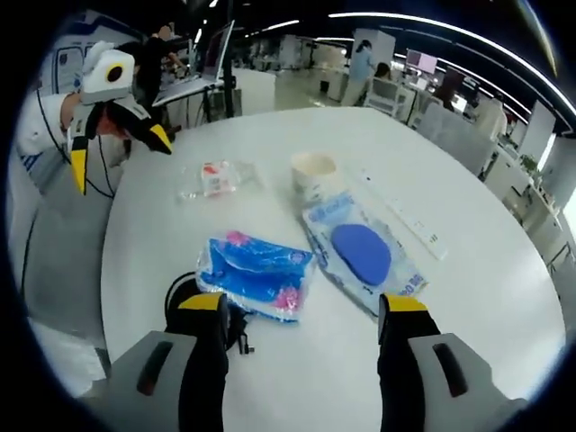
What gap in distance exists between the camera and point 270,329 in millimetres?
193

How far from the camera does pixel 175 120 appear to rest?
1.60 m

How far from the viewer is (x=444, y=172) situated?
50.0 centimetres

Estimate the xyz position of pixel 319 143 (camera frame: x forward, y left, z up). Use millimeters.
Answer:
(519, -63, 190)

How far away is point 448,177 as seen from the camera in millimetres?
480

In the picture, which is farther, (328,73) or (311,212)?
(328,73)

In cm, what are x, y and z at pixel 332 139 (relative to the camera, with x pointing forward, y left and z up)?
(54.1, -10.4, 21.2)

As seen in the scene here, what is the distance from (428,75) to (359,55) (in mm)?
1271

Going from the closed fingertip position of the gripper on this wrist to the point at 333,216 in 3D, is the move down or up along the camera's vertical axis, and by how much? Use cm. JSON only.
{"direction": "up", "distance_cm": 4.5}

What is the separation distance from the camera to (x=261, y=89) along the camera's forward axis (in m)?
1.74

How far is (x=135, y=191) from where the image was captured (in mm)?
337

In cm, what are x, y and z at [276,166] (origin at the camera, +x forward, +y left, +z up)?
(41.9, 4.8, 9.7)

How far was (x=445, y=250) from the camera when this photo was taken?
28.3cm

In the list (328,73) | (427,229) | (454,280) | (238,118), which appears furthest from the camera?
(328,73)

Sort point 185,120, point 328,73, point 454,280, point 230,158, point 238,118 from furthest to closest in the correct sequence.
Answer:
1. point 328,73
2. point 185,120
3. point 238,118
4. point 230,158
5. point 454,280

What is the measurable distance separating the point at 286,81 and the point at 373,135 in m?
4.96

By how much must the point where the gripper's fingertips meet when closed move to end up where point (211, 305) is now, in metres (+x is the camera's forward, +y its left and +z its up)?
(-0.043, 0.057, 0.004)

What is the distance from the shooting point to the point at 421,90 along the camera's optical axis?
7.032 feet

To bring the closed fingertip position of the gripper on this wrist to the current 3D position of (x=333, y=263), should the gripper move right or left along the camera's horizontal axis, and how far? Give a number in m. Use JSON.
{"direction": "right", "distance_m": 0.038}

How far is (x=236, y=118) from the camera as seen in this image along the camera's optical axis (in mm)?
641

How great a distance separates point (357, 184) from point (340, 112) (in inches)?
21.42

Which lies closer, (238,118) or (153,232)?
(153,232)

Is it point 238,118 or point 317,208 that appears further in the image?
point 238,118

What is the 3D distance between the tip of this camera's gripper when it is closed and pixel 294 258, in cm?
12.7

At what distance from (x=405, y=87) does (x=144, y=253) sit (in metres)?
3.70

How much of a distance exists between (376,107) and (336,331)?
9.616 ft

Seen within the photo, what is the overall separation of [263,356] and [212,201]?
0.900ft
